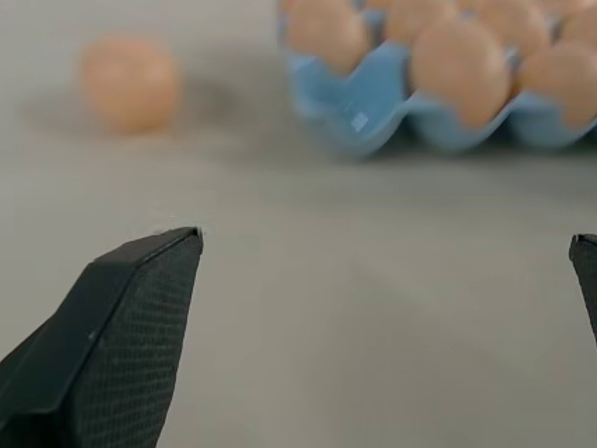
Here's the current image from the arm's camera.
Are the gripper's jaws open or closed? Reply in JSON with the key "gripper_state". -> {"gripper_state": "open"}
If I'm looking through this camera, how far away is the egg located at 129,84 (cm)? -> 22.3 centimeters
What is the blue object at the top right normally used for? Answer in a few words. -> Holding and protecting eggs
I'd like the distance from the camera to point 582,245. Answer in cm. -> 9.6 centimeters
From the egg located at 129,84, how far is point 87,282 (cm)? -> 16.6 centimeters
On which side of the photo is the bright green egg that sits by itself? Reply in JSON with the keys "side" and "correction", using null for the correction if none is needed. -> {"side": "left", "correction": "The egg sitting by itself is light brown or orange, not bright green."}
Depth reading at point 483,39 (cm)? -> 22.1 centimeters
